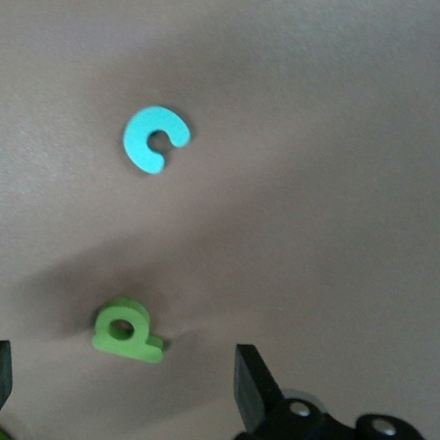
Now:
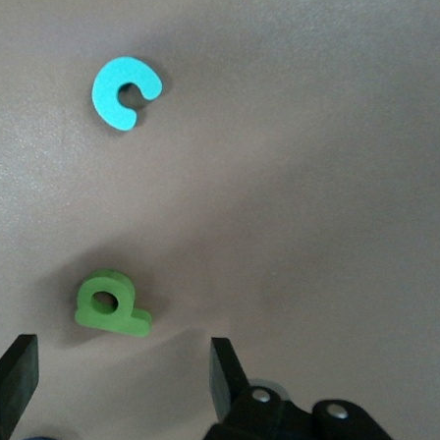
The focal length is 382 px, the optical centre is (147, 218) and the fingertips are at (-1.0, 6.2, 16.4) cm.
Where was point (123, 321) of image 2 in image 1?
[137, 347]
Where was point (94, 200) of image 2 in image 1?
[117, 233]
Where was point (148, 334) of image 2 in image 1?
[161, 360]
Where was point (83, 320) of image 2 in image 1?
[100, 345]
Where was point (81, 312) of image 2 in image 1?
[98, 338]
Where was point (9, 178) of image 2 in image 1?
[37, 208]
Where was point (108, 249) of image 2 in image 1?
[126, 279]
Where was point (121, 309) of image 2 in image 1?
[136, 337]
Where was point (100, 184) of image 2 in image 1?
[124, 218]
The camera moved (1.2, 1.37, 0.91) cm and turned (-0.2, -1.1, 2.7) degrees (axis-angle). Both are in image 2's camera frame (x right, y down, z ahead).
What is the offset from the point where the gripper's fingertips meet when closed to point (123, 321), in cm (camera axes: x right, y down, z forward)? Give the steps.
In image 1: (137, 347)
Lens distortion: small
With the camera's turn undone = (137, 347) rotated by (0.2, 1.1, -2.7) degrees = (150, 346)
Shift in x = 150 − 123 = 27 px
Pixels from centre = 150 − 147 = 3 px
Depth = (focal length × move right − pixels from centre × move ahead) / shift = (382 × 1.2 − 3 × 0.91) / 27 = (458.4 − 2.73) / 27 = 455.67 / 27 = 16.9 cm
Right of the camera = (x − centre x) × depth / focal length = (123 − 147) × 16.9 / 382 = -1.1 cm
Down from the camera = (y − centre y) × depth / focal length = (321 − 218) × 16.9 / 382 = 4.6 cm
From the fingertips = (right, down, depth) − fingertips = (-1.1, 4.6, 16.9) − (-1.0, 6.2, 16.4) = (-0.1, -1.6, 0.5) cm
Between the fingers? maybe
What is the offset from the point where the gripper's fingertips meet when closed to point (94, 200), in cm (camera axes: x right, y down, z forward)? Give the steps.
In image 1: (117, 233)
Lens distortion: small
With the camera's turn undone = (117, 233) rotated by (0.2, 1.1, -2.7) degrees = (125, 233)
Shift in y = 233 − 200 = 33 px
Pixels from centre = 233 − 218 = 15 px
Depth = (focal length × move down − pixels from centre × move ahead) / shift = (382 × 1.37 − 15 × 0.91) / 33 = (523.34 − 13.65) / 33 = 509.69 / 33 = 15.4 cm
Right of the camera = (x − centre x) × depth / focal length = (94 − 147) × 15.4 / 382 = -2.1 cm
Down from the camera = (y − centre y) × depth / focal length = (200 − 218) × 15.4 / 382 = -0.7 cm
From the fingertips = (right, down, depth) − fingertips = (-2.1, -0.7, 15.4) − (-1.0, 6.2, 16.4) = (-1.1, -6.9, -1.0) cm
Between the fingers? no
